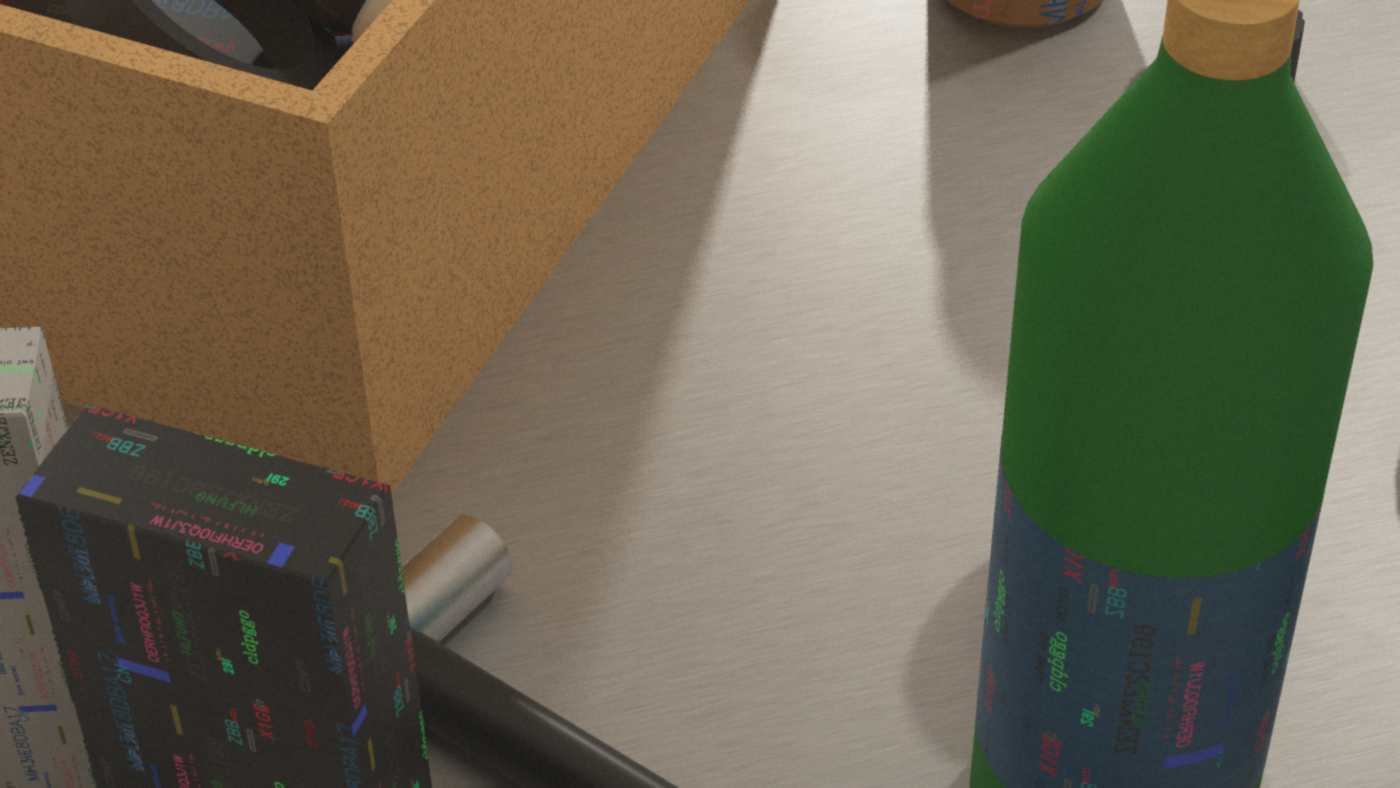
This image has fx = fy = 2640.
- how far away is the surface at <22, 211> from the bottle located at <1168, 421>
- 43.1 cm.
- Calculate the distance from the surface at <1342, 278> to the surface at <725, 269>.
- 39.7 cm.
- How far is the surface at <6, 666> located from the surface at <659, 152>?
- 37.7 cm.
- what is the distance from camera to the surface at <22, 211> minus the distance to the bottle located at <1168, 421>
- 24.9 cm.
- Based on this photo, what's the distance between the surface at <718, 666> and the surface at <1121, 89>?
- 34.8 cm.
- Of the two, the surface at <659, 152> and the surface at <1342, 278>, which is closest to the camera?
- The surface at <1342, 278>.
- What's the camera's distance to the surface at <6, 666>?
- 79.2 cm.
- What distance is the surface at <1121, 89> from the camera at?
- 108.8 cm.
